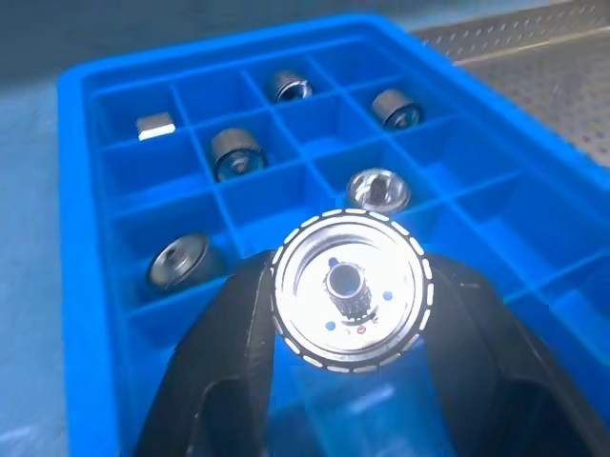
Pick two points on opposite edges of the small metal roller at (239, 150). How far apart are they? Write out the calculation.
Physical size ≈ 2.7 cm
Opposite edges: (213, 159), (258, 144)
Size in the image = √((258 − 213)² + (159 − 144)²) = 47 px
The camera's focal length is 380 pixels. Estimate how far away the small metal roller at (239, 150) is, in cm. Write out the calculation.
Distance from the camera = focal length × physical size ÷ size in the image = 380 × 2.7 ÷ 47 = 21.8 cm
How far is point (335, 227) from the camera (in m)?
0.10
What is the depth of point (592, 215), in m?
0.17
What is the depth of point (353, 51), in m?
0.28
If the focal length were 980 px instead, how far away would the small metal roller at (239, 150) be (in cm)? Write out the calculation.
Distance from the camera = focal length × physical size ÷ size in the image = 980 × 2.7 ÷ 47 = 56.3 cm
